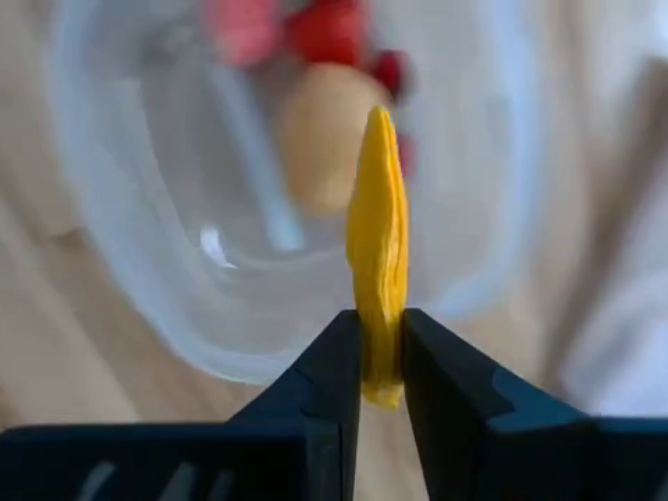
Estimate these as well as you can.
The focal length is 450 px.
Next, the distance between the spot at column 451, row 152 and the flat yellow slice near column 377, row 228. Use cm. about 15.6 cm
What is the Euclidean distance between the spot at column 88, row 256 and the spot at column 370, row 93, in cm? about 15.2 cm
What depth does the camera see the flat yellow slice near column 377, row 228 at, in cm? about 10.2 cm
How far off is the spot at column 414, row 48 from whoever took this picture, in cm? about 21.3 cm
